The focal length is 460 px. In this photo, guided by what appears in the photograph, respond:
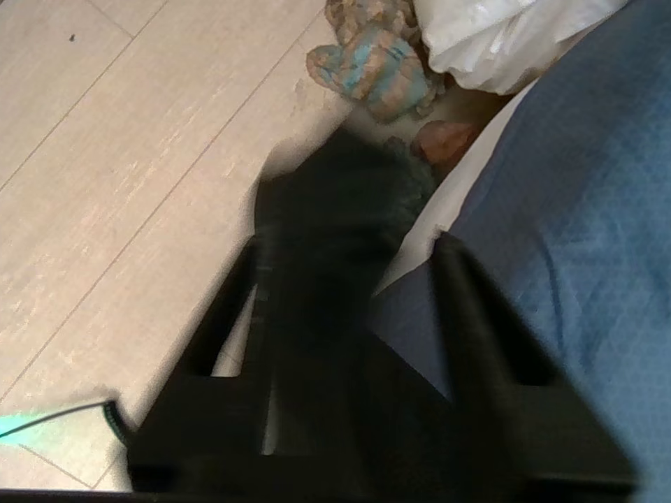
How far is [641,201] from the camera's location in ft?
0.82

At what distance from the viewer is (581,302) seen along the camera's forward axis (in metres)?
0.25

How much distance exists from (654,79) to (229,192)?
639 mm

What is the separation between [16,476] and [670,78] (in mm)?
902

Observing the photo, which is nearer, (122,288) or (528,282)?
(528,282)

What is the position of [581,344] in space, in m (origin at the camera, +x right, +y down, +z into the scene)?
(0.132, 0.050, 0.247)

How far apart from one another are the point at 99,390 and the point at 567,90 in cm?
73.3

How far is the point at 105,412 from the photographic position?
706 millimetres

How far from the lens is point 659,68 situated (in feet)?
0.86

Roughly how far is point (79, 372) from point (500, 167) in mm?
686

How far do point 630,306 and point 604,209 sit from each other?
5.4 cm

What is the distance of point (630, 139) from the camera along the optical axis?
254mm

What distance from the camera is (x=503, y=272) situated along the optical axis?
26.6cm

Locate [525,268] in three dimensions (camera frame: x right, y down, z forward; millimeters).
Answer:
(106, 10, 257)

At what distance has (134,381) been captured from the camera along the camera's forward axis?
713 mm

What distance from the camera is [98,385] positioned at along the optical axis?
0.70 meters

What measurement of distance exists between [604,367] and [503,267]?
0.242 ft

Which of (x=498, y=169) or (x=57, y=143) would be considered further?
(x=57, y=143)

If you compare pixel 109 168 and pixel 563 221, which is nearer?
pixel 563 221

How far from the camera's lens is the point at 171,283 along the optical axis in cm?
75.5

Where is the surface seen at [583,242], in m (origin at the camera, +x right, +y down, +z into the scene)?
(0.133, -0.005, 0.248)
